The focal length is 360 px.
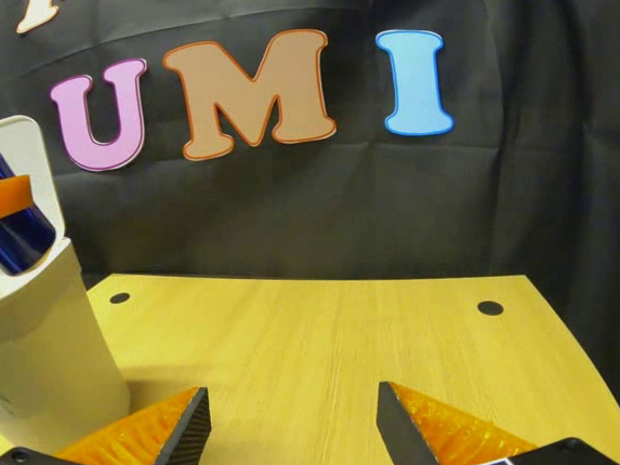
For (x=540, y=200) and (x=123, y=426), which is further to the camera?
(x=540, y=200)

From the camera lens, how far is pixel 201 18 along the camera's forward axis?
2.188ft

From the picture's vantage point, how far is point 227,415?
15.64 inches

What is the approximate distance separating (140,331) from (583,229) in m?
1.077

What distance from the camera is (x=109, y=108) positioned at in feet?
2.417

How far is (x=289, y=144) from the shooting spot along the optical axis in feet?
2.476

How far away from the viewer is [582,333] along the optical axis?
2.258 feet

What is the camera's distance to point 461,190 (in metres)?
0.754

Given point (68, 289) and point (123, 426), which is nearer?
point (123, 426)

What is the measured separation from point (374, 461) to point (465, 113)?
75.4 centimetres

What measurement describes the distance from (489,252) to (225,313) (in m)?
0.632

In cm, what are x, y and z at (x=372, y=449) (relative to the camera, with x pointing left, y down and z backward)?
(-8.0, 27.9, -33.4)

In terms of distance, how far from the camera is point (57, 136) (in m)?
0.744

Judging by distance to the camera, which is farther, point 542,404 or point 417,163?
point 417,163

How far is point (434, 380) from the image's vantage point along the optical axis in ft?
1.474

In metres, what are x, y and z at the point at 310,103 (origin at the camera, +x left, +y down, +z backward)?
(-0.005, -0.318, -0.723)

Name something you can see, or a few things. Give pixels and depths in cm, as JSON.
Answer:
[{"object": "wooden desk", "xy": [333, 356], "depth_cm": 52.4}]

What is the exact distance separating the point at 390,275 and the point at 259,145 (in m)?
0.453
